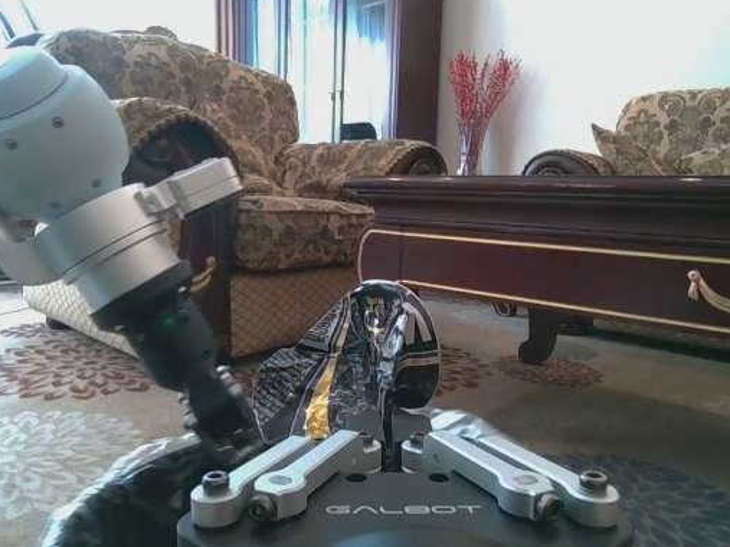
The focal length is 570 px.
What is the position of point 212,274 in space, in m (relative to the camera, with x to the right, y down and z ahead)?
(-0.368, 0.002, 1.358)

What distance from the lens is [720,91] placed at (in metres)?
2.26

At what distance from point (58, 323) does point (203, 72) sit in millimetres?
1008

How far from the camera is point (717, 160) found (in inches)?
81.10

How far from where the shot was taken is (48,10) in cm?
312.3

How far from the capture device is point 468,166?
3.13 meters

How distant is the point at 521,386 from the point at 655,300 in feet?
2.32

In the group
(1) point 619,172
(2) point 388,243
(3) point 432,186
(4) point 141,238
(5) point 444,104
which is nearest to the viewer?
(4) point 141,238

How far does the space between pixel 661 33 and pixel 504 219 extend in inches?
89.46

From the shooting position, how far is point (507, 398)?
1.36 m

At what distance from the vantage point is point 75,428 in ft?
3.58

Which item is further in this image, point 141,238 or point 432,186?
point 432,186

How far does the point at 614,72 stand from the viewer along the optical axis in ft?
9.08

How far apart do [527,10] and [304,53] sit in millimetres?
1401

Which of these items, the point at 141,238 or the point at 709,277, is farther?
the point at 709,277

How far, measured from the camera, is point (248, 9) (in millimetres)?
3913

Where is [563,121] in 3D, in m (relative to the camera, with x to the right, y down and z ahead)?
(1.025, -0.783, 2.947)

